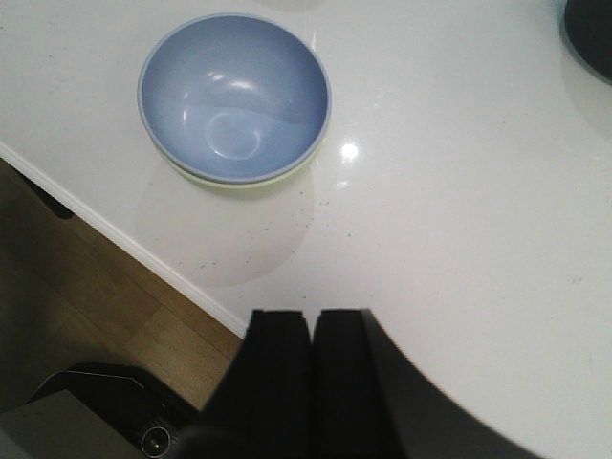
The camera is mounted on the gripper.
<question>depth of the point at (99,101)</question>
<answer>about 41.1 cm</answer>
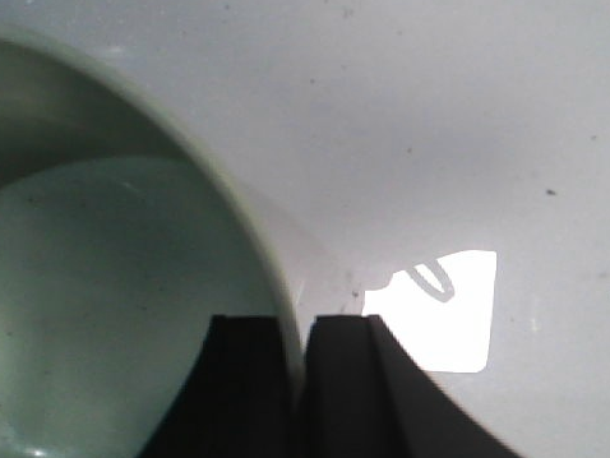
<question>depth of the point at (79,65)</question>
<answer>about 15.2 cm</answer>
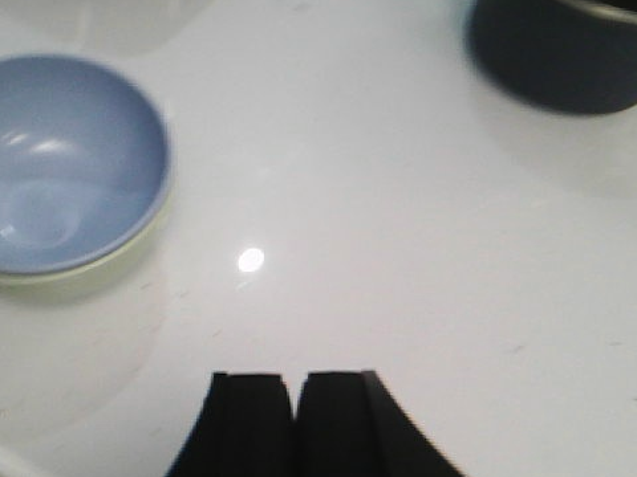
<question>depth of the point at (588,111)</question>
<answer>about 51.0 cm</answer>
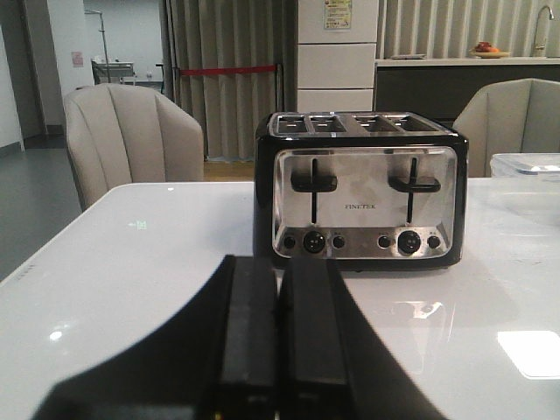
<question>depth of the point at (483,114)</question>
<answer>about 164.2 cm</answer>
